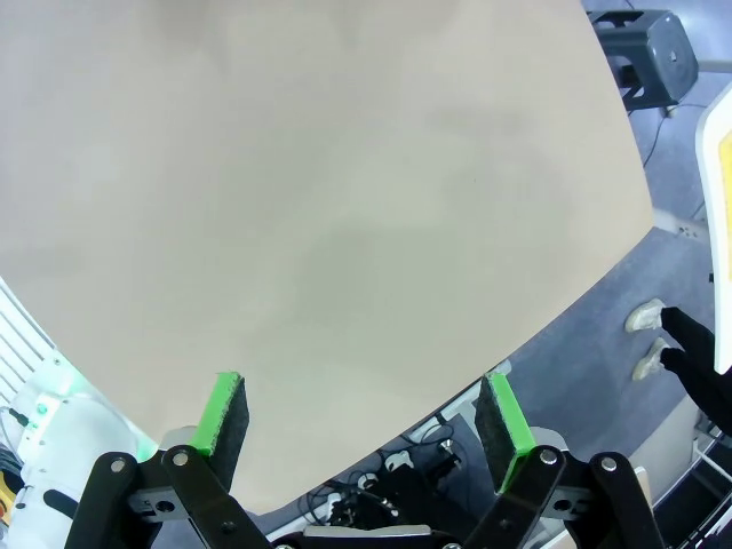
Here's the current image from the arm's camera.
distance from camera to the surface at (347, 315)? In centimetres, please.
35.8
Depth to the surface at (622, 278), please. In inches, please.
64.2
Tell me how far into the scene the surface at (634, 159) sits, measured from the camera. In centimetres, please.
38.7
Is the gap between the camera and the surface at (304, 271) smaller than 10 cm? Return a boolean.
False
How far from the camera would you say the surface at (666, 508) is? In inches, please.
109.5
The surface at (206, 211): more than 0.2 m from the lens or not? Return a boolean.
True
